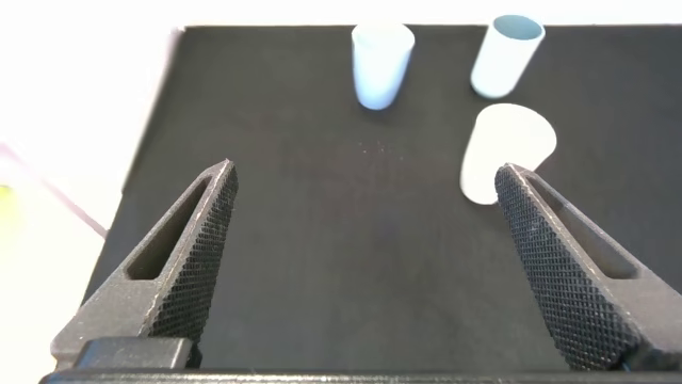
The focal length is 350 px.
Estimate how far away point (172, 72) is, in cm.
57.6
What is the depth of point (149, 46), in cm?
53.6
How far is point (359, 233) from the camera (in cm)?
39.8
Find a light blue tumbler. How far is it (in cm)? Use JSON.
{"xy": [382, 41], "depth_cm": 47.4}
